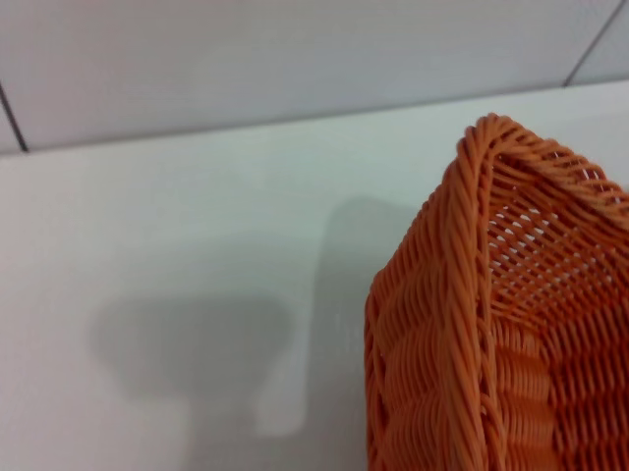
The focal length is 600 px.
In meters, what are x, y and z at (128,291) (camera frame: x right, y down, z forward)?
(-0.104, 0.031, 0.350)

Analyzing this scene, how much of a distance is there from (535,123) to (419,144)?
98mm

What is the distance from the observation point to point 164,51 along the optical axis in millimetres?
335

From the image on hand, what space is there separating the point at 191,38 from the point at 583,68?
311mm

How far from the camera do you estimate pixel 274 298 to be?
360 millimetres

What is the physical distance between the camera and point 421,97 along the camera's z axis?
44.8 cm

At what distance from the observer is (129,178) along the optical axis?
38.8cm

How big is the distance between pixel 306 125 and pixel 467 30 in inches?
4.87

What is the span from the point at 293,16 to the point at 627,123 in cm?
29.5

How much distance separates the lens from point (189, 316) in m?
0.347

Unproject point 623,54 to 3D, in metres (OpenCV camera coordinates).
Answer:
(0.242, -0.141, 0.464)

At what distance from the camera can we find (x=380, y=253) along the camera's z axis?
0.386m

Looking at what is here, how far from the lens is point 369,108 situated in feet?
1.449

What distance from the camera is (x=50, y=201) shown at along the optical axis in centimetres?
37.1

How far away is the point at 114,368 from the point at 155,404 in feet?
0.101

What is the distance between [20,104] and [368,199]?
21.9 centimetres

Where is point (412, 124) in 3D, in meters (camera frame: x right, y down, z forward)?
(0.077, -0.085, 0.445)

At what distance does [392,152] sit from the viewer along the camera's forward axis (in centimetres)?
42.9
